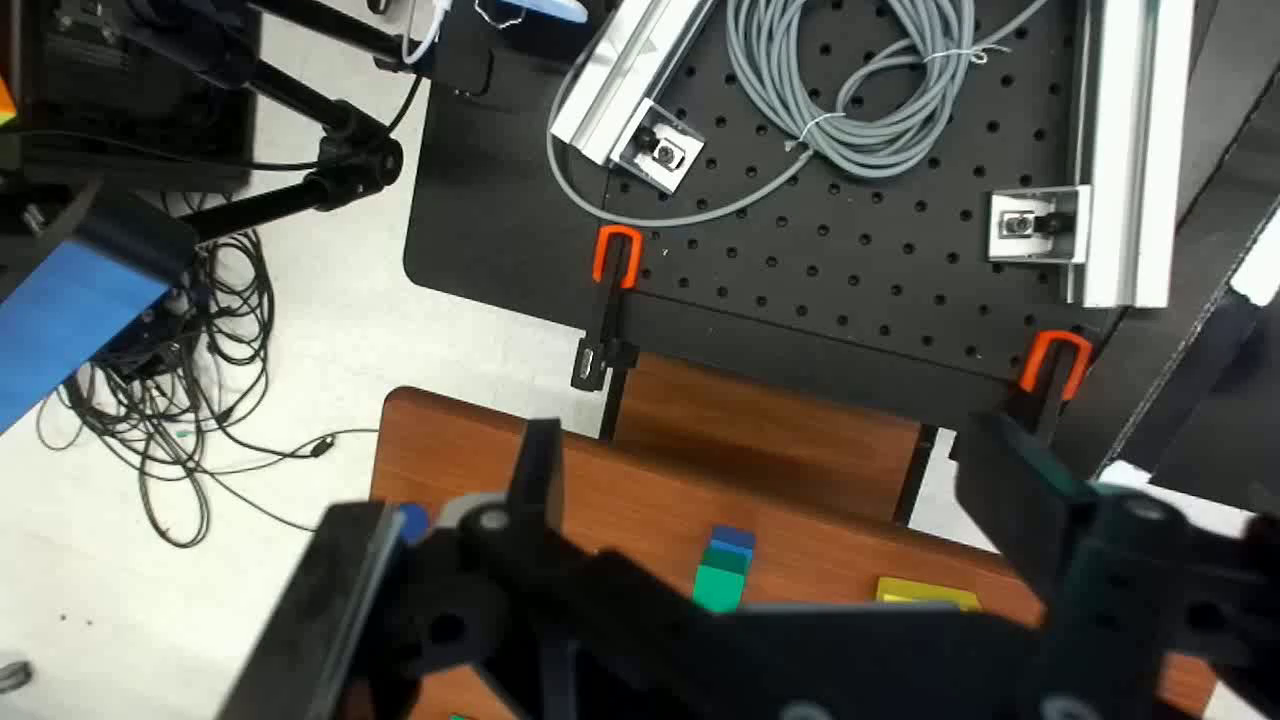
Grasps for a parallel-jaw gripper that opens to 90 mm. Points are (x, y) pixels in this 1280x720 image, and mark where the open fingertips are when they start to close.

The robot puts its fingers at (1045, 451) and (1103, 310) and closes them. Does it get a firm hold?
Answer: No

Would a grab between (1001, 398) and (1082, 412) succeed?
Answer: Yes

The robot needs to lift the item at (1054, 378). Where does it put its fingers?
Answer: [[1004, 363], [1096, 389]]

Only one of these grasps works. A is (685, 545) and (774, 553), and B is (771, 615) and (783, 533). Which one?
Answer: A

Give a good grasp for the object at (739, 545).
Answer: [[691, 546], [762, 573]]

